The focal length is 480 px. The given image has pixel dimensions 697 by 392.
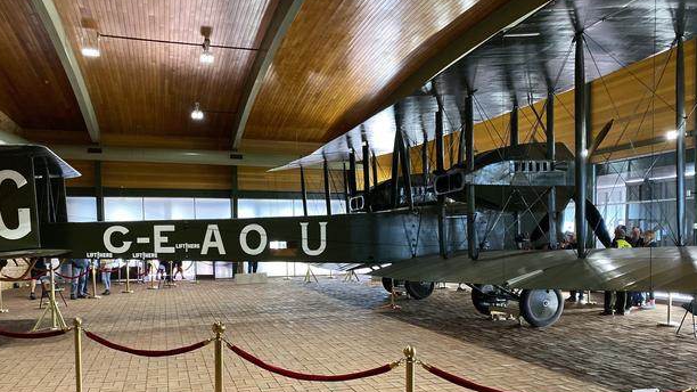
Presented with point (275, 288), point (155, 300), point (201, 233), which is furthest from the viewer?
point (275, 288)

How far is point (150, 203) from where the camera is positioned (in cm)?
1920

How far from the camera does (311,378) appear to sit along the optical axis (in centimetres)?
332

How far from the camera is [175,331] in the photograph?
7.77m

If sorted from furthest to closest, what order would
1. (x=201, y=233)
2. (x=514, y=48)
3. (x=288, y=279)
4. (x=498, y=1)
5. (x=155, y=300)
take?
(x=288, y=279), (x=155, y=300), (x=498, y=1), (x=201, y=233), (x=514, y=48)

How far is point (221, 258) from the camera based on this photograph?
8098mm

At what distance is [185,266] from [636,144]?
15.8 meters

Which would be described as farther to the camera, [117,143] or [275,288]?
[117,143]

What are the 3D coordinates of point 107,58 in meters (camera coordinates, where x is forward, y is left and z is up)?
(12.72, 6.31, 3.60)

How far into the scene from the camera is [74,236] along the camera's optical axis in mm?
7522

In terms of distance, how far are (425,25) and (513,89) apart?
3946 millimetres

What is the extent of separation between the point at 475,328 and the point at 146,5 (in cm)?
896

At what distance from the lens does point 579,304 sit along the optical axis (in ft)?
34.0

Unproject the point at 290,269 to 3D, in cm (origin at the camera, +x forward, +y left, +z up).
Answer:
(2016, 239, -305)

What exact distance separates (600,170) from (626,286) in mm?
10025

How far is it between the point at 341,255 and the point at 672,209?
29.2 feet

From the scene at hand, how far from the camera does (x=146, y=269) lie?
1705 cm

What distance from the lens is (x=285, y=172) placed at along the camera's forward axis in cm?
2044

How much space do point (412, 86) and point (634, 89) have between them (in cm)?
554

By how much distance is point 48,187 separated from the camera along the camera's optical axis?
7949 millimetres

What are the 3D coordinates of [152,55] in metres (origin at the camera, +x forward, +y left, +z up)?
(12.65, 5.12, 3.67)

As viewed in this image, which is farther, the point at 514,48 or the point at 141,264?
the point at 141,264

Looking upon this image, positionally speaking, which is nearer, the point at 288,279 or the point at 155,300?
the point at 155,300
